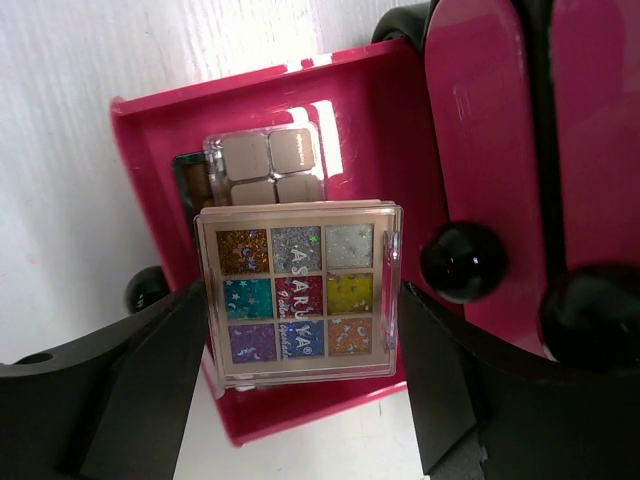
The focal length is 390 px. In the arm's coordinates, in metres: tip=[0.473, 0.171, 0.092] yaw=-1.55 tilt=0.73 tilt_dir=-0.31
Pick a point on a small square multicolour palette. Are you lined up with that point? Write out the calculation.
Small square multicolour palette: pixel (303, 275)
Going straight down, the gripper lands at: (303, 289)
Error right in the image ≈ -0.002 m
Error up in the image ≈ 0.007 m
Image right, in the arm's axes = (cos(yaw), sin(yaw)) = (cos(-1.55), sin(-1.55)) = (0.021, -1.000)
Image up, in the arm's axes = (-sin(yaw), cos(yaw)) = (1.000, 0.021)
Move = error right × image right + error up × image up = -0.002 × (0.021, -1.000) + 0.007 × (1.000, 0.021) = (0.007, 0.002) m
Target = tip + move = (0.473, 0.171) + (0.007, 0.002) = (0.480, 0.173) m
Distance to move = √(0.007² + 0.002²) = 0.007 m
Lined up (within 0.02 m)? 0.007 < 0.02, so yes
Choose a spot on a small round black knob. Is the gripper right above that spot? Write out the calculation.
Small round black knob: pixel (147, 287)
Going straight down, the gripper lands at: (303, 289)
Error right in the image ≈ -0.062 m
Error up in the image ≈ -0.009 m
Image right, in the arm's axes = (cos(yaw), sin(yaw)) = (cos(-1.55), sin(-1.55)) = (0.021, -1.000)
Image up, in the arm's axes = (-sin(yaw), cos(yaw)) = (1.000, 0.021)
Move = error right × image right + error up × image up = -0.062 × (0.021, -1.000) + (-0.009) × (1.000, 0.021) = (-0.010, 0.062) m
Target = tip + move = (0.473, 0.171) + (-0.010, 0.062) = (0.463, 0.233) m
Distance to move = √((-0.010)² + 0.062²) = 0.063 m
Lined up (within 0.02 m)? 0.063 ≥ 0.02, so no
